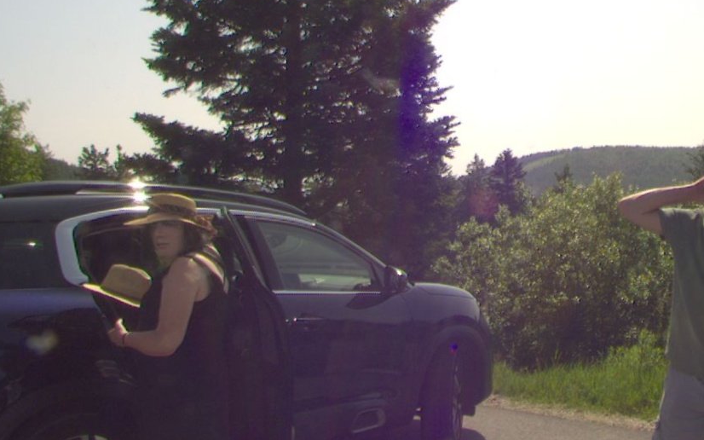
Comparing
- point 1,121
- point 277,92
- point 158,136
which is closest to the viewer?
point 277,92

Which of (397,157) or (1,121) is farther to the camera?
(1,121)

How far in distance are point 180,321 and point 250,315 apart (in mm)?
476

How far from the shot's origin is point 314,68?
46.3ft

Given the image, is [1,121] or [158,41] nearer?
[158,41]

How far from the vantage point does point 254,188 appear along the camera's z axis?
17892 millimetres

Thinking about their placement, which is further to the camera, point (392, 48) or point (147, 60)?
point (147, 60)

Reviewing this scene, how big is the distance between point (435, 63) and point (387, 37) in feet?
5.18

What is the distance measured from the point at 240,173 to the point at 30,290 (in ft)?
37.8

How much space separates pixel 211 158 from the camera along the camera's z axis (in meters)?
14.1

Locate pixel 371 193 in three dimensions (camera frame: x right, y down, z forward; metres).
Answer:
(0.34, -0.41, 13.88)

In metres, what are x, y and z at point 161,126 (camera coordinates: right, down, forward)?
(-3.13, -1.50, 14.52)

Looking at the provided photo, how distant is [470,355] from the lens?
6.07m

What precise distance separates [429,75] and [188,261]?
37.8 ft

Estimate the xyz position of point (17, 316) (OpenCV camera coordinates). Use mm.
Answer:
(-1346, 379, 3618)

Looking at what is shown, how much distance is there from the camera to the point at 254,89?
45.0ft

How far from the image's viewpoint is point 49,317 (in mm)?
3639

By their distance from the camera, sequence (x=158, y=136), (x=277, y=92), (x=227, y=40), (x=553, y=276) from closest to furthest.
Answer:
(x=227, y=40), (x=277, y=92), (x=158, y=136), (x=553, y=276)

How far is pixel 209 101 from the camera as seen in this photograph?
16.5m

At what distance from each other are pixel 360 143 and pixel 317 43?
134 inches

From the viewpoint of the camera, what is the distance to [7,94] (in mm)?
18952

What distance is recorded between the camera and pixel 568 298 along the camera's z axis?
19.1 m

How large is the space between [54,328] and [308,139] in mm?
9857
